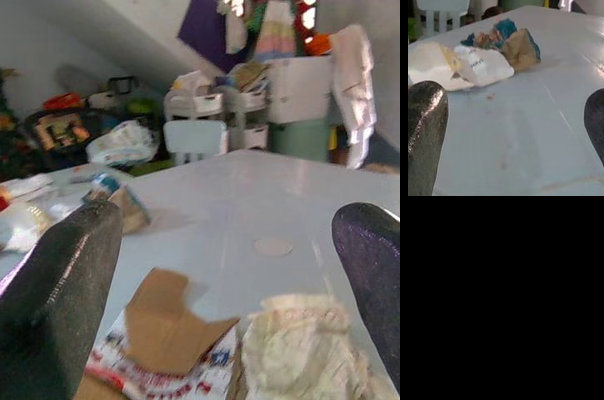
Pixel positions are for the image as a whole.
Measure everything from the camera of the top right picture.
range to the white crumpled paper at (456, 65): 0.410 m
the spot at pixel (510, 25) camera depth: 0.451 m
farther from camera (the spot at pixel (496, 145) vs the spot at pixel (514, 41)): the spot at pixel (514, 41)
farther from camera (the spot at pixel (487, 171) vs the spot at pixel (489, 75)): the spot at pixel (489, 75)
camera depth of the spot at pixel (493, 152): 0.301 m
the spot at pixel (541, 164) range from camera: 0.292 m
